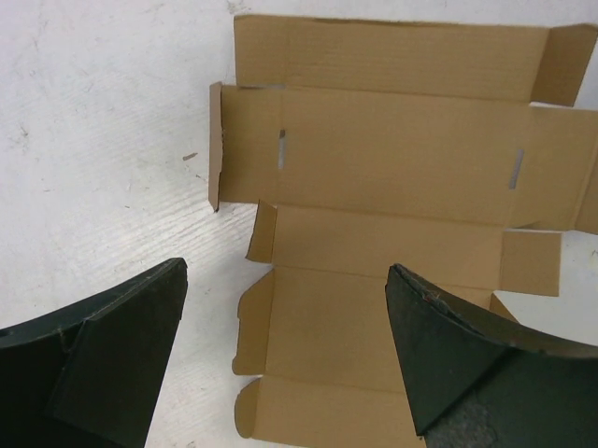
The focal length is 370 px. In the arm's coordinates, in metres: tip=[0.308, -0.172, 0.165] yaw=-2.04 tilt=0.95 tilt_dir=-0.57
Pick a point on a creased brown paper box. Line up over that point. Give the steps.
Creased brown paper box: at (397, 145)
Spot straight below the gripper: (267, 259)
Error right in the picture ≈ 0.100 m
Error up in the picture ≈ 0.090 m
Picture right, in the arm's axes = (cos(yaw), sin(yaw)) = (cos(-2.04), sin(-2.04)) = (-0.452, -0.892)
Picture up, in the arm's axes = (-sin(yaw), cos(yaw)) = (0.892, -0.452)
Move = error right × picture right + error up × picture up = 0.100 × (-0.452, -0.892) + 0.090 × (0.892, -0.452) = (0.035, -0.130) m
New position = tip + move = (0.308, -0.172) + (0.035, -0.130) = (0.343, -0.302) m
Length of the move = √(0.035² + (-0.130)²) = 0.135 m
Lined up to begin with (within 0.02 m)? 0.135 ≥ 0.02, so no
